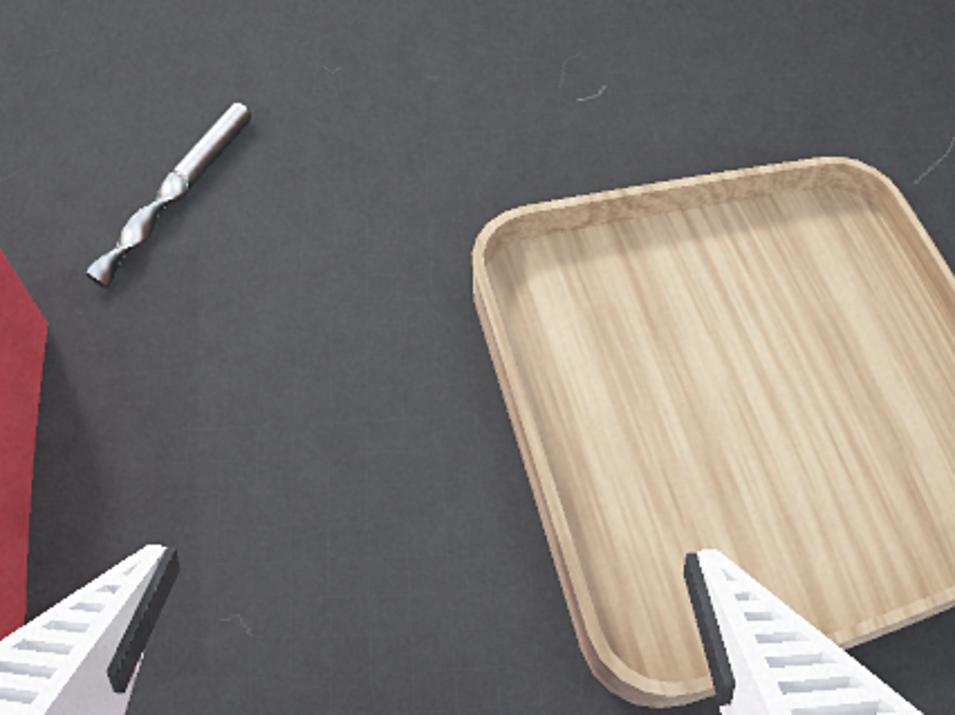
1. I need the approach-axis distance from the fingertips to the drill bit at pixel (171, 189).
0.152 m
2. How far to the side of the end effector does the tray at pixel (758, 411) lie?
0.077 m right
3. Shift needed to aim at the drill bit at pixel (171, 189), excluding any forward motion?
0.088 m left, then 0.019 m up
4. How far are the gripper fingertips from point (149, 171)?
0.196 m
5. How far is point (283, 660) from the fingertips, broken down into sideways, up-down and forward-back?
0.037 m left, then 0.060 m down, then 0.041 m forward
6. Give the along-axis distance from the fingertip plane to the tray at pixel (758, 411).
0.092 m
